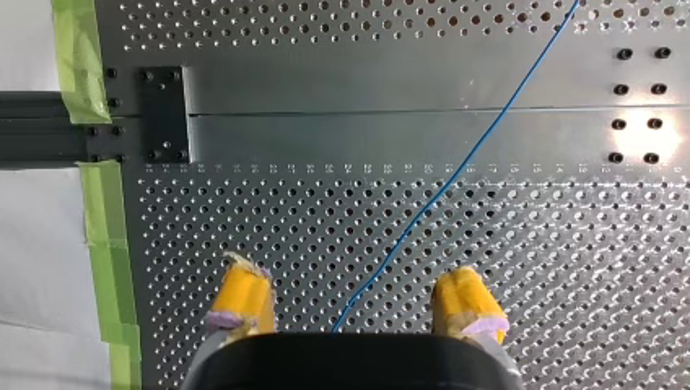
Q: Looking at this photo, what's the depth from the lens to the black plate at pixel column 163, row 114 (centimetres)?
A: 51.3cm
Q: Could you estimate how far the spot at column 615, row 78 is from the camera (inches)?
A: 17.1in
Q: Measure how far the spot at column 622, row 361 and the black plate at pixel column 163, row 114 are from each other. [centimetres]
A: 52.5cm
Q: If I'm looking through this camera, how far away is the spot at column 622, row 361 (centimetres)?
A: 48.2cm
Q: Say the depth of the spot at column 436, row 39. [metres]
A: 0.454m
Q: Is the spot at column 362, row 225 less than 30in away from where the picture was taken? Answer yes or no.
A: yes
